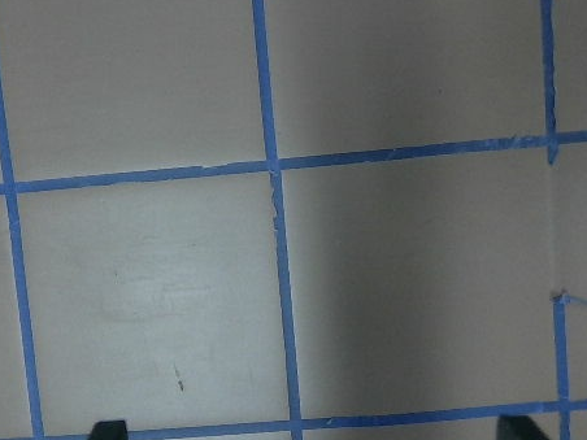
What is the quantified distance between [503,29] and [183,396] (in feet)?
1.413

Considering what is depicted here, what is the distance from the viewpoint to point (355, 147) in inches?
20.81

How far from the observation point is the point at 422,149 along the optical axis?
53.0 centimetres

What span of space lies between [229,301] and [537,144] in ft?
0.995

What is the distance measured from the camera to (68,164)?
1.727 ft

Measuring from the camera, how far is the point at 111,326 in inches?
21.37

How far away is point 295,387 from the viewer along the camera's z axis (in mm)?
551

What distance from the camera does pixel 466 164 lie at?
532 mm

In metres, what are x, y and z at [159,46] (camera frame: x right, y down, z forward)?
(-0.117, -0.152, 0.516)

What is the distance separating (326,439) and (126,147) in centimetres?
32.2

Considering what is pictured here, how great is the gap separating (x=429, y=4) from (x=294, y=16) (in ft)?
0.379

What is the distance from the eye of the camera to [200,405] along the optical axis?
1.810 ft

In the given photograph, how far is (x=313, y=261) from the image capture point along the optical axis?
53.9cm

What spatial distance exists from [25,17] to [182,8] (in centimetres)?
13.9

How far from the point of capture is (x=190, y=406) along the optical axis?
55.2cm

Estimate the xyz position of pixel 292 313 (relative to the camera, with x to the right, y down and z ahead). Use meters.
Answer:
(-0.001, 0.084, 0.544)

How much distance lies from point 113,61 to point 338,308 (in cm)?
29.5

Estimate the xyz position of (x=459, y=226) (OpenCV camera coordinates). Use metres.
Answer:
(0.146, 0.006, 0.537)
